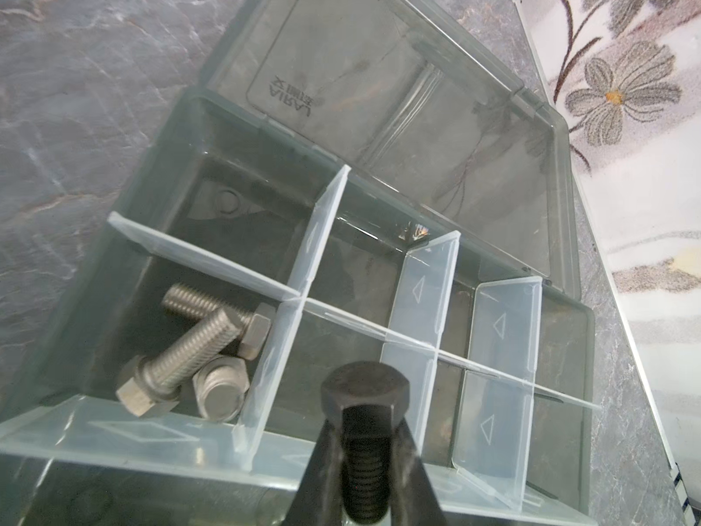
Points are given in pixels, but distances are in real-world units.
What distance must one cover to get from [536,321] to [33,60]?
0.297m

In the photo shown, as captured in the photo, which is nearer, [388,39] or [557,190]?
[388,39]

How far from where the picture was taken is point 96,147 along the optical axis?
15.5 cm

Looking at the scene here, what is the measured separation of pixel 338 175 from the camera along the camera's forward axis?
0.468 ft

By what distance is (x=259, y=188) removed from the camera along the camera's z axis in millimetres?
177

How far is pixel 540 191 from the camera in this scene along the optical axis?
0.284 meters

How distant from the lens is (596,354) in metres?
0.290

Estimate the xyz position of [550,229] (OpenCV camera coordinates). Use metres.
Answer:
(0.195, -0.030, 0.274)

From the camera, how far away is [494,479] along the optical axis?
0.167 meters

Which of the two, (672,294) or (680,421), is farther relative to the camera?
(680,421)

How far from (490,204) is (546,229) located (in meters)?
0.070

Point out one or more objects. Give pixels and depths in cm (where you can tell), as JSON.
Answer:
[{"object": "organizer box", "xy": [82, 309]}, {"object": "black hex bolt", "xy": [363, 396]}, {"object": "smoky lid", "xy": [391, 100], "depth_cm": 23.0}]

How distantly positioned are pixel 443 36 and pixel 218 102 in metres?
0.229

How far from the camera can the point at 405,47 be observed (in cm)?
24.5

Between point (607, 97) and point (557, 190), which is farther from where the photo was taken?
point (607, 97)

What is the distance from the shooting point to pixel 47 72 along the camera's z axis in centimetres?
15.2

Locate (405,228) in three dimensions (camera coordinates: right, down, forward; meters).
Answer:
(0.035, -0.020, 0.181)

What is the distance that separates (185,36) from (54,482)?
21.7 centimetres
